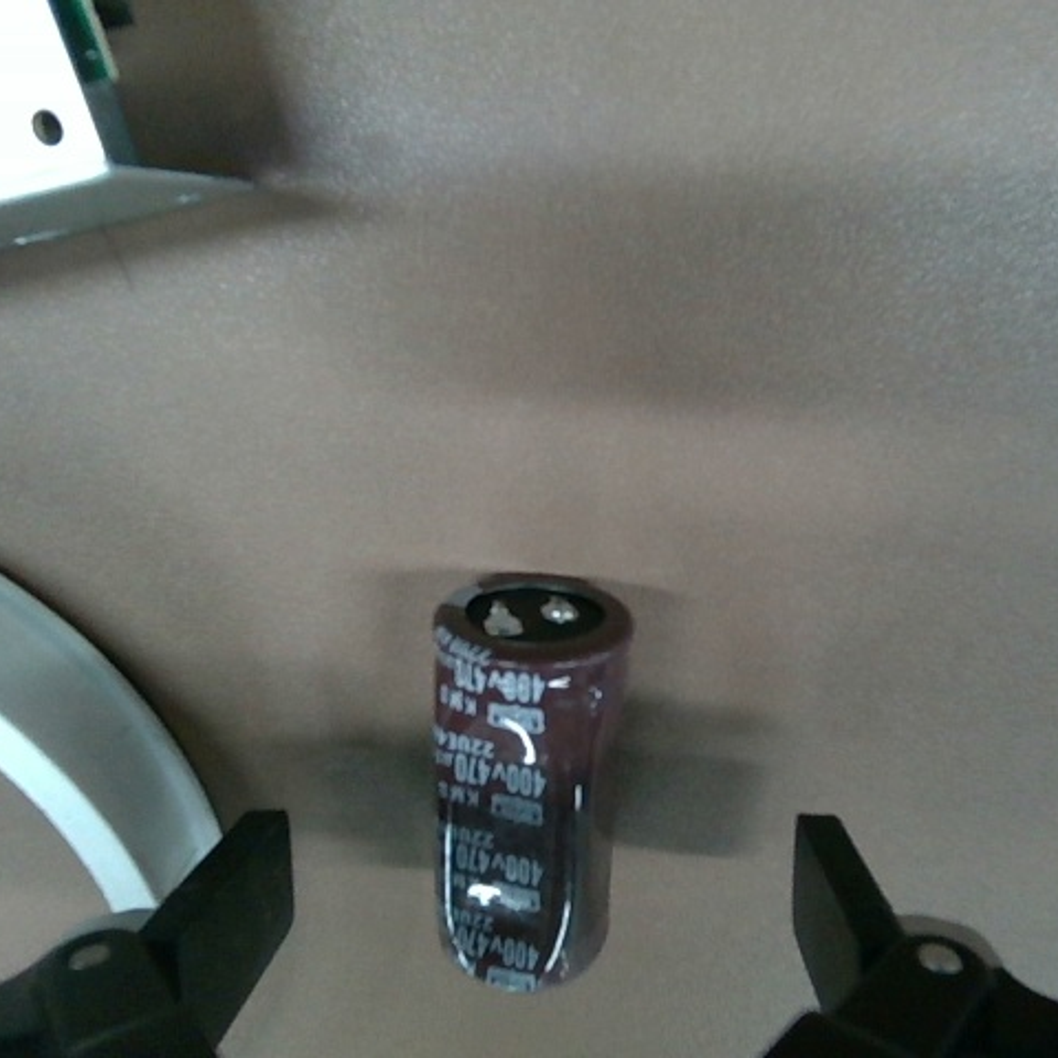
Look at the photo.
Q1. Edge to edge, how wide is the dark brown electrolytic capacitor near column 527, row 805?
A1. The dark brown electrolytic capacitor near column 527, row 805 is approximately 2.6 centimetres in width.

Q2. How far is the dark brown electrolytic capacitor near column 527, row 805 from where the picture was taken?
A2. The dark brown electrolytic capacitor near column 527, row 805 has a depth from the camera of 12.6 centimetres.

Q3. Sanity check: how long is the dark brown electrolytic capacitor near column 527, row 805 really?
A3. Along its longest axis, the dark brown electrolytic capacitor near column 527, row 805 measures 6.6 centimetres.

